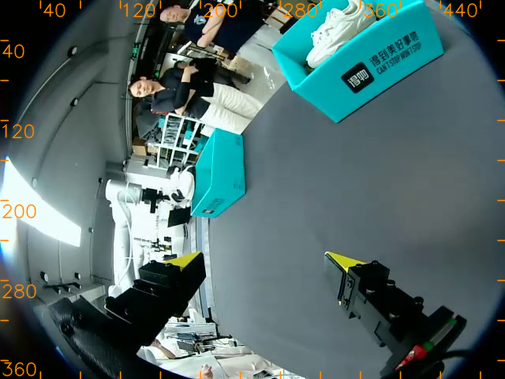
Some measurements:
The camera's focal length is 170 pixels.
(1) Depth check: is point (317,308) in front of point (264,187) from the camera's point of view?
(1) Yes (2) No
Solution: 1
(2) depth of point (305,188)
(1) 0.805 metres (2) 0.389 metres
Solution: 2
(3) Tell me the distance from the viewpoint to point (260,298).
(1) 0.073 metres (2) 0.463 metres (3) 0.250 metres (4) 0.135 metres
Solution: 2
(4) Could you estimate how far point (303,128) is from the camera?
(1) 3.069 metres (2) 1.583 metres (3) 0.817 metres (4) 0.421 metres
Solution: 4
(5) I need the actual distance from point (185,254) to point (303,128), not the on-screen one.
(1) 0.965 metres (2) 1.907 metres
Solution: 2
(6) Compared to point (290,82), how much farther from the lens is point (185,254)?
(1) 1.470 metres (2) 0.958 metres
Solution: 1
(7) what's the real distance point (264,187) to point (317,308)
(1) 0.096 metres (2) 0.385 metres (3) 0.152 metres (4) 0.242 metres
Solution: 2
